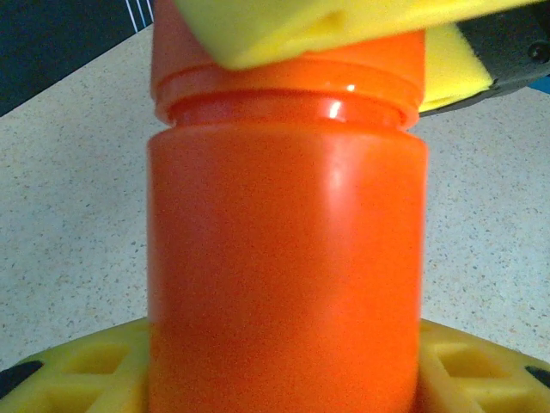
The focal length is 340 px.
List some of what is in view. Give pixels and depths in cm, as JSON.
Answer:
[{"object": "cap", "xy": [284, 77], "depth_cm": 4.7}]

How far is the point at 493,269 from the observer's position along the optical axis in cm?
32.4

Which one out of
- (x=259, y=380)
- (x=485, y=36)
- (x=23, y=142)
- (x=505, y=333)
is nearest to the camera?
(x=259, y=380)

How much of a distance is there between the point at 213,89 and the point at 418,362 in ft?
0.195

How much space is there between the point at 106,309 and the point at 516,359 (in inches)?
11.82

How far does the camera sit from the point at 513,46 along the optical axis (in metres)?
0.093

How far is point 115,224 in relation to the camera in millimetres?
331

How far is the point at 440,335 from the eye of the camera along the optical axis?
0.070 metres

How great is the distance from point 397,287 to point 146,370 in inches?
1.84

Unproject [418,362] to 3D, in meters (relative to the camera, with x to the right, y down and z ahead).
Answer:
(0.027, 0.029, 0.062)

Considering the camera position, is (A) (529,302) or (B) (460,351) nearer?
(B) (460,351)

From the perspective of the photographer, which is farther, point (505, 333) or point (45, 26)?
point (45, 26)

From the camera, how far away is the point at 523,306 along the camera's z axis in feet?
1.002

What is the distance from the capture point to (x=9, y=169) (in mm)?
360

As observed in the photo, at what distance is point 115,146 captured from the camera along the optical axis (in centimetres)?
38.7

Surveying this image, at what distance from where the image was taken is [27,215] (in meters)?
0.331

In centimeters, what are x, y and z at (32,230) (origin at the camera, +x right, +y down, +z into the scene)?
(-23.7, 2.3, 32.3)

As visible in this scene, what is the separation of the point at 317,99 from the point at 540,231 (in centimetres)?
41.3
